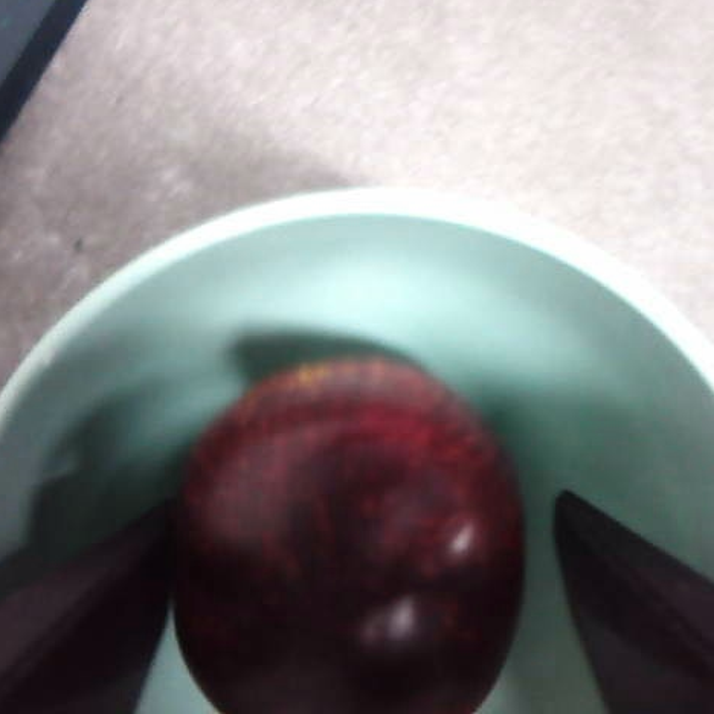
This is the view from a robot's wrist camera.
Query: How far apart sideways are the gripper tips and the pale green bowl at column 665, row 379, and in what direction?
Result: 1.8 inches to the right
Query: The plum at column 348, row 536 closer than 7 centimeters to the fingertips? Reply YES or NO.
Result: YES
